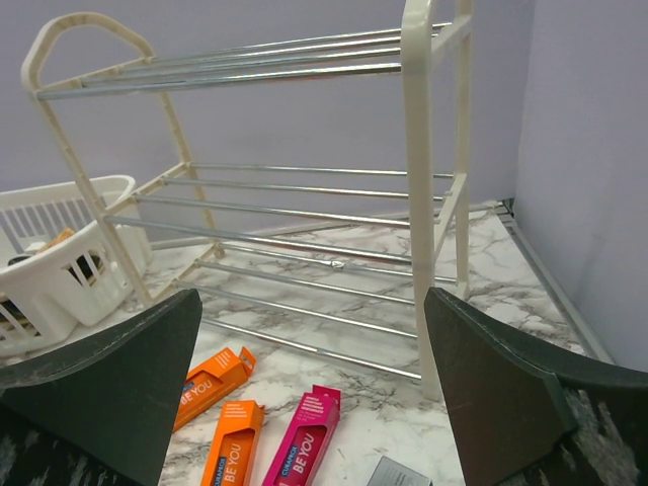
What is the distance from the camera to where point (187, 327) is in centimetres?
13.6

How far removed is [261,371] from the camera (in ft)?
1.706

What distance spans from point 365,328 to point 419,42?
39.2 cm

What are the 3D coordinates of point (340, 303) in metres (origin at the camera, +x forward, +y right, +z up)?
(0.604, 0.021, -0.088)

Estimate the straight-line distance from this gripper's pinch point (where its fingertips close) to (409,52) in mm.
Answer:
179

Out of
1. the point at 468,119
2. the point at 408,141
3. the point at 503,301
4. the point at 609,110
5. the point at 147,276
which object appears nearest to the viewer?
the point at 408,141

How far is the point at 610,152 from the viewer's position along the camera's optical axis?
476 millimetres

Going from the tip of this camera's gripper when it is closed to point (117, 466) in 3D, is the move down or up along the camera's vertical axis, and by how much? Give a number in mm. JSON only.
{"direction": "down", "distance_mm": 32}

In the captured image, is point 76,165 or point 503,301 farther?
point 503,301

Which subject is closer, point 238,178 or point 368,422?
point 368,422

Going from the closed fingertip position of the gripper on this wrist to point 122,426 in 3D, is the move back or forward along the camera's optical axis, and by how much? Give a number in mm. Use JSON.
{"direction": "back", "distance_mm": 55}

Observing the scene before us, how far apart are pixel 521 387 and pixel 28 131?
924 millimetres

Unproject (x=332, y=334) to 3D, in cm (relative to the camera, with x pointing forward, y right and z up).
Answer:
(55.3, 0.8, -12.4)

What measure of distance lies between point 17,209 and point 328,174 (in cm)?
62.8

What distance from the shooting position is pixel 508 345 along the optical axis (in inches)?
3.46

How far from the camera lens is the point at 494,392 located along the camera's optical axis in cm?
8.7

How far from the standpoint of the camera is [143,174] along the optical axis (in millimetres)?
785

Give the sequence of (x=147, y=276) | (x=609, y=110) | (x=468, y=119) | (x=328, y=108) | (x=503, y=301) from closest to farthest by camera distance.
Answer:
(x=468, y=119), (x=609, y=110), (x=503, y=301), (x=328, y=108), (x=147, y=276)

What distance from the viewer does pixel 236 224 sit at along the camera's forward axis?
2.771 feet

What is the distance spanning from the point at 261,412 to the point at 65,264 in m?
0.363

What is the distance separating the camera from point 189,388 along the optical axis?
480 millimetres

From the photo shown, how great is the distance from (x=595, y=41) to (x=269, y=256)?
0.570 m

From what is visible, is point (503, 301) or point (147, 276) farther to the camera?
point (147, 276)

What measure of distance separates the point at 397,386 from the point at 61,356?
432 millimetres

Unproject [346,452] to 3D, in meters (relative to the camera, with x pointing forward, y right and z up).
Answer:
(0.412, 0.021, -0.216)

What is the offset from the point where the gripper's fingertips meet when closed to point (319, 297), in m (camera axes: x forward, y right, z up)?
(0.474, -0.005, -0.061)

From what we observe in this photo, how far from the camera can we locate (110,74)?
0.516 metres
